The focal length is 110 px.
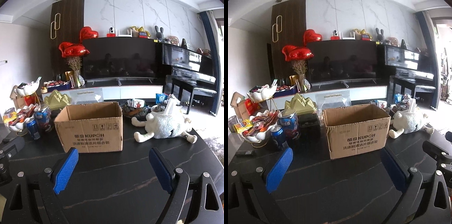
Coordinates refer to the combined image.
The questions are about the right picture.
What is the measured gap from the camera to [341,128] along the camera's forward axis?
322 mm

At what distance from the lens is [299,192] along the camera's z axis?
0.25 m

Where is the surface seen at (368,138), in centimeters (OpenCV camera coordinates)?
(10.2, 9.2, 36.0)

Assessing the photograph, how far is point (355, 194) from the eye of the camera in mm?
246

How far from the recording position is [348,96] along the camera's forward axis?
24.47 inches

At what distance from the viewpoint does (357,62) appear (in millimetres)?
1638

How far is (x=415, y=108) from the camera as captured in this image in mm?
492

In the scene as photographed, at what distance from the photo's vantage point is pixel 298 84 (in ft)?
4.95

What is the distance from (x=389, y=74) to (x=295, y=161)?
1716 millimetres

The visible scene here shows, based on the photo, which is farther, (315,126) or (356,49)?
(356,49)

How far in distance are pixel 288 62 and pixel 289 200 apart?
1.85 metres

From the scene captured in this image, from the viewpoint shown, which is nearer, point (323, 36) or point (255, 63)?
point (323, 36)

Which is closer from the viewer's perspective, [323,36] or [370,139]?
[370,139]

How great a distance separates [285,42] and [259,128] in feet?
5.44

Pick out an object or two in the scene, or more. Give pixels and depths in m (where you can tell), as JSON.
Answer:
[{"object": "low white cabinet", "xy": [365, 92], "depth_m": 1.569}, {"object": "window", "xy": [449, 60]}]

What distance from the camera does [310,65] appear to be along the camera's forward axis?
154.0 centimetres

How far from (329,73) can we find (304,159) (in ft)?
4.99

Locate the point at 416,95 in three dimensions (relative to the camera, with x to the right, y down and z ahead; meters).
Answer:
(1.886, -0.430, 2.072)
